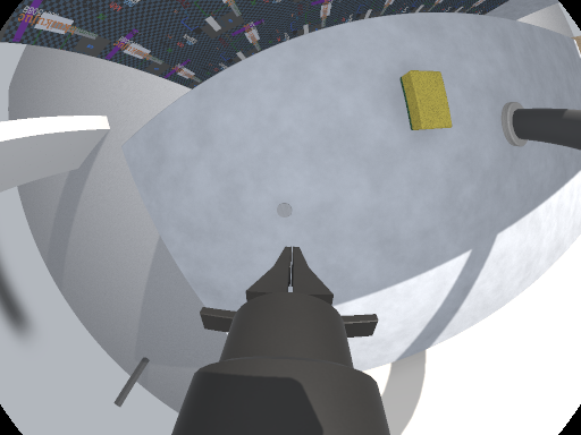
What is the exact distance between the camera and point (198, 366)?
191.1 cm

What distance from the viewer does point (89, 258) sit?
1.572 metres

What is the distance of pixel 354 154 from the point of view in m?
0.294

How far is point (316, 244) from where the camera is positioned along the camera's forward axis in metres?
0.345

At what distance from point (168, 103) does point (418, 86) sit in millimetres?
1354

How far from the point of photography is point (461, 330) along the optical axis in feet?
1.303

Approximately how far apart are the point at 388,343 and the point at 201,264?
0.459 m

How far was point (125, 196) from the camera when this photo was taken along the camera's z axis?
4.202 ft

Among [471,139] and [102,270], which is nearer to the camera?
[471,139]

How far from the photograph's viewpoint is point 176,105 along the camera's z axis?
0.942 ft

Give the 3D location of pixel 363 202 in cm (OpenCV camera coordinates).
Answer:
(11.2, -2.3, 31.5)

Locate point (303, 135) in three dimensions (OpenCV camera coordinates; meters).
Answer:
(0.019, -0.118, 0.292)

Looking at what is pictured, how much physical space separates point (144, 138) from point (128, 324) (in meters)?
2.680

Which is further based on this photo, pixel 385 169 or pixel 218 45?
pixel 218 45

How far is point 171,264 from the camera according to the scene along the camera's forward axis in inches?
56.10

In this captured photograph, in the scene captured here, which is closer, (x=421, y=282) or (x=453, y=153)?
(x=453, y=153)

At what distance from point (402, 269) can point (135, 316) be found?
8.387 feet
